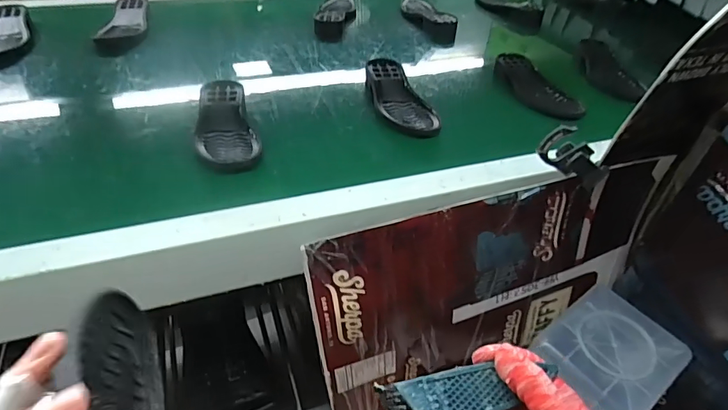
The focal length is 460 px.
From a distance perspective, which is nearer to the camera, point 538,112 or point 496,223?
point 496,223

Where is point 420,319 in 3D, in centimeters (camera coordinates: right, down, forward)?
(7.1, 14.3, 57.7)

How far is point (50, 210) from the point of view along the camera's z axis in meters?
0.483

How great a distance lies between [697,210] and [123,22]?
0.983 meters

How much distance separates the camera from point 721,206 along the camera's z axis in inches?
19.82

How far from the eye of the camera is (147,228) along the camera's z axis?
1.500ft

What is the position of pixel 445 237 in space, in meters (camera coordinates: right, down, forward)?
(0.093, 0.037, 0.522)

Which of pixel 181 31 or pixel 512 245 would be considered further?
pixel 181 31

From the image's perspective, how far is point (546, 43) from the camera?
127.9 centimetres

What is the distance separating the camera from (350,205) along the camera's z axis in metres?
0.501

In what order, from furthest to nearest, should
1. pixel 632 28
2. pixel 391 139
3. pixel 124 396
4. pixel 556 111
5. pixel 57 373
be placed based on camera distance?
pixel 632 28, pixel 556 111, pixel 391 139, pixel 124 396, pixel 57 373

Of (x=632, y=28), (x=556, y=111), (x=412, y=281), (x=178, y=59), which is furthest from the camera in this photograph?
(x=632, y=28)

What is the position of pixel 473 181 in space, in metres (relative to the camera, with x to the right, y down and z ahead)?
(0.129, -0.027, 0.539)

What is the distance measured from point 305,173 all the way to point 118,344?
338 millimetres

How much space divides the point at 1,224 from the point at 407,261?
418 mm

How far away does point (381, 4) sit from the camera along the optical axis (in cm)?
108.5

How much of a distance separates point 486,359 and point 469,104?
1.549 feet

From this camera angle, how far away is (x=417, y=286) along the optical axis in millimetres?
543

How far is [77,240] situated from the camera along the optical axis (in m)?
0.444

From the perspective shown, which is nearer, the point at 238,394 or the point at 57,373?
the point at 57,373

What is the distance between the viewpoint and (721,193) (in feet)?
1.649

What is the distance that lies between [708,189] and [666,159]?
0.067m

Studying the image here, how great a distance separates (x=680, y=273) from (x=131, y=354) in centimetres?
62.8
